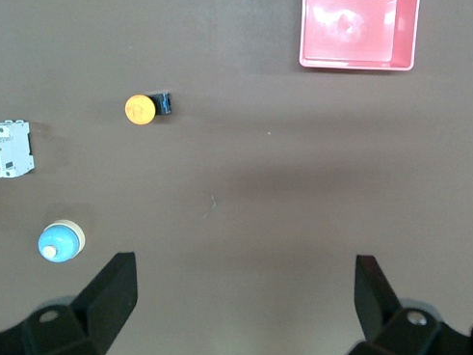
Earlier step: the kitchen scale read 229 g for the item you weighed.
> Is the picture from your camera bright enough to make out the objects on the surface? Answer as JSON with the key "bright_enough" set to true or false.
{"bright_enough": true}
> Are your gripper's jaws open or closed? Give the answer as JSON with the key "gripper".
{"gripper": "open"}
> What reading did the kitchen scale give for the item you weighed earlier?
The kitchen scale read 229 g.
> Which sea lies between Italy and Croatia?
The Adriatic Sea
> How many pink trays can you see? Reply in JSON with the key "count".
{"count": 1}
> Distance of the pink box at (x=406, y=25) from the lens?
486 mm
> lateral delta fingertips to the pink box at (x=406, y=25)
Right 187 mm
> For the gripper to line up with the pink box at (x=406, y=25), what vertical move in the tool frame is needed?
Up 156 mm
